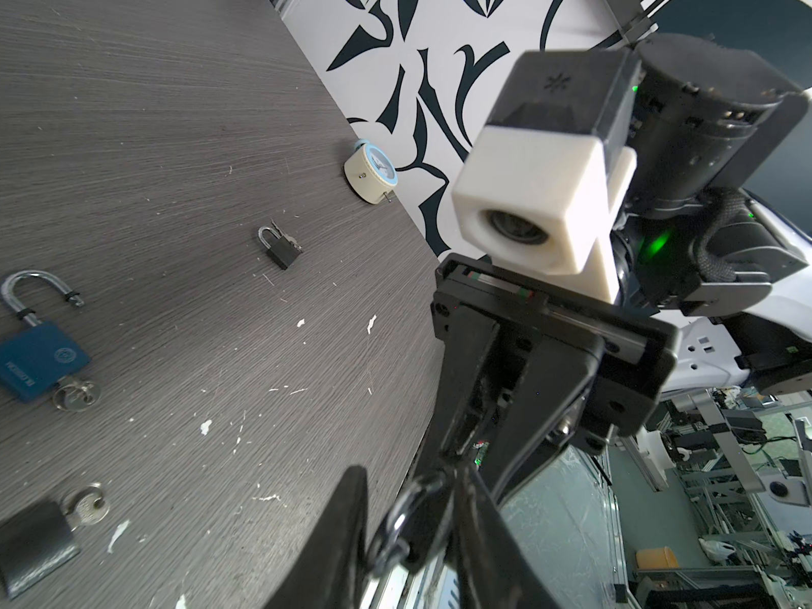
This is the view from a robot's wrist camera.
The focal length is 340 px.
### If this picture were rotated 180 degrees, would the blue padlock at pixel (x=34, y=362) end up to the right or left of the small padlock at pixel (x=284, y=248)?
Right.

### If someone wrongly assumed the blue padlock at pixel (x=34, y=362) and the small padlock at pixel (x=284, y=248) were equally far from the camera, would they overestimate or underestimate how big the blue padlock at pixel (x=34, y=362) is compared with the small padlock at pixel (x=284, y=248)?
Overestimate.

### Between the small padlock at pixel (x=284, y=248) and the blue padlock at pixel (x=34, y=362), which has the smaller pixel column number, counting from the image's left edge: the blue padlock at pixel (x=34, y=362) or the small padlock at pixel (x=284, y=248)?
The blue padlock.

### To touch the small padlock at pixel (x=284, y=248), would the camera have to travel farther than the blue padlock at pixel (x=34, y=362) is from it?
Yes.

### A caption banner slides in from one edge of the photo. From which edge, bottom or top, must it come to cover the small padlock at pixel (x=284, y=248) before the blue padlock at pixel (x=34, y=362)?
Top.

